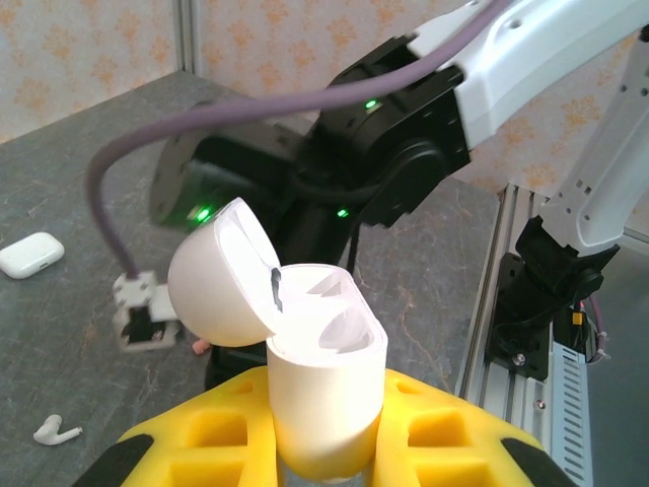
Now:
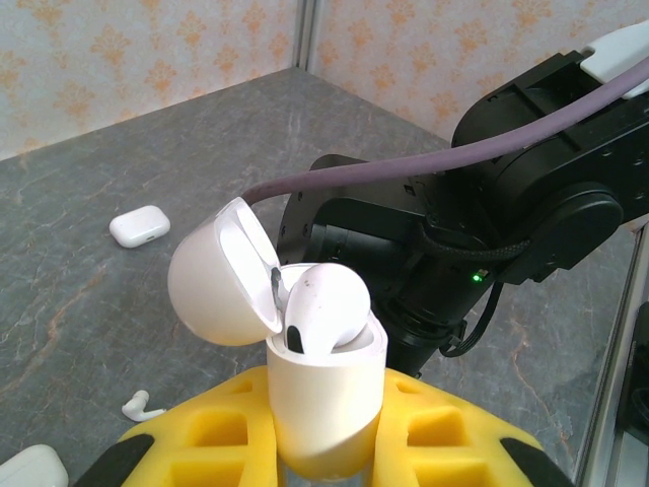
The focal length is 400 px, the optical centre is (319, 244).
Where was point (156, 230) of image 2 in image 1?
[49, 257]
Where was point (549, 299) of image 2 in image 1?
[429, 263]
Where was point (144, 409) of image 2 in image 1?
[58, 432]
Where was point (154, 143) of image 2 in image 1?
[36, 166]
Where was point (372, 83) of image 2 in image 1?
[260, 81]
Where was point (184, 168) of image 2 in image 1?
[72, 189]
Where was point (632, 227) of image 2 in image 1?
[497, 190]
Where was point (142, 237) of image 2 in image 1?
[35, 266]
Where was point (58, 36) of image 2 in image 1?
out of view
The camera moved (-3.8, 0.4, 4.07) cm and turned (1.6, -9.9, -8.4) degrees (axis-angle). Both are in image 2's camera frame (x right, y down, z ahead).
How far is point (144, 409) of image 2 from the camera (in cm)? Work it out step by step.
In image 1: (58, 432)
Lens distortion: small
With the camera's turn undone = (58, 432) rotated by (-1.6, 9.9, 8.4) degrees = (122, 395)
Shift in x = 122 - 144 = -22 px
Pixels from centre = 122 - 319 = -197 px
Depth = (focal length * move right - pixels from centre * move ahead) / shift = (400 * (-3.8) - (-197) * 4.07) / (-22) = (-1520 - (-801.79)) / (-22) = -718.21 / (-22) = 32.6 cm
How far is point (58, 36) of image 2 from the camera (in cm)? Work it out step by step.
In image 1: out of view, so can't triangulate
Depth by eye ~ 50.8 cm
